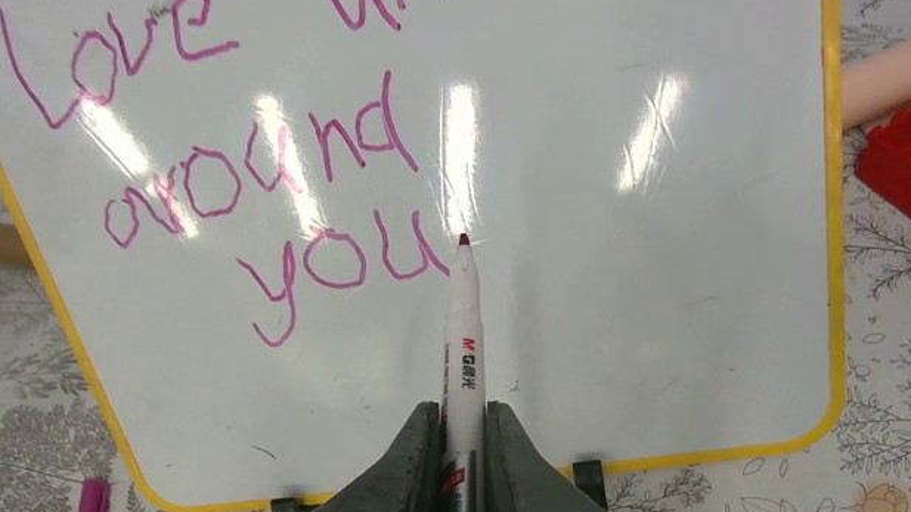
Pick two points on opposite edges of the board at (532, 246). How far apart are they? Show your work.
Real size ≈ 35.3 cm
Endpoints: (28, 246), (840, 246)
Size in the image = 840 - 28 = 812 px
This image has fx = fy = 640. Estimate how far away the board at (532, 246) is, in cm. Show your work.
Depth = focal length × real size / size in the image = 640 × 35.3 / 812 = 27.8 cm
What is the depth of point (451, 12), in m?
0.233
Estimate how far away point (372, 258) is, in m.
0.274
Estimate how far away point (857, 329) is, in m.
0.319
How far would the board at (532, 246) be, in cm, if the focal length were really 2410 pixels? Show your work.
Depth = focal length × real size / size in the image = 2410 × 35.3 / 812 = 104.8 cm
